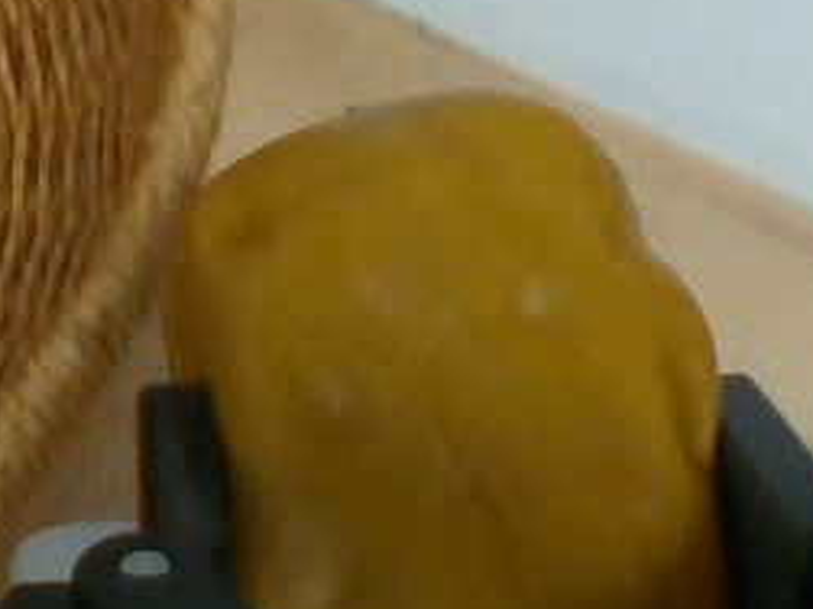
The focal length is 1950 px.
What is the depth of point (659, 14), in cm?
36.5
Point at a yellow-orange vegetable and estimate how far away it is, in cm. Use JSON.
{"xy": [458, 406], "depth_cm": 17.1}
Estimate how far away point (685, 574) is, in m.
0.169
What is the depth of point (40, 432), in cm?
25.9
